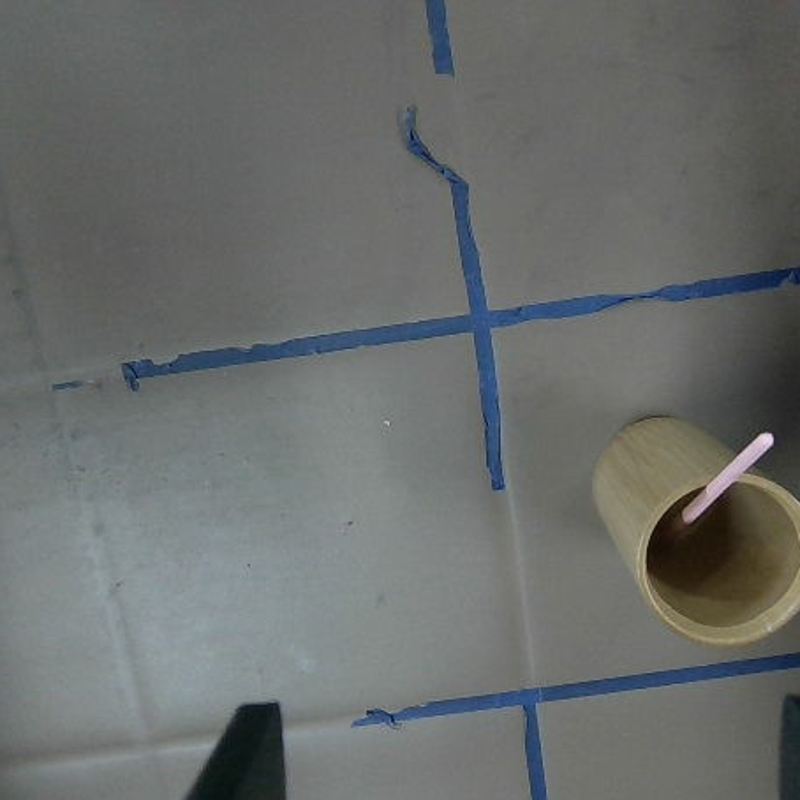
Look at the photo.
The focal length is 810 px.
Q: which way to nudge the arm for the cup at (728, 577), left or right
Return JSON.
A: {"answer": "right"}
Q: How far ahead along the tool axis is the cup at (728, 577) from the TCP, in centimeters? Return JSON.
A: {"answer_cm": 25.8}
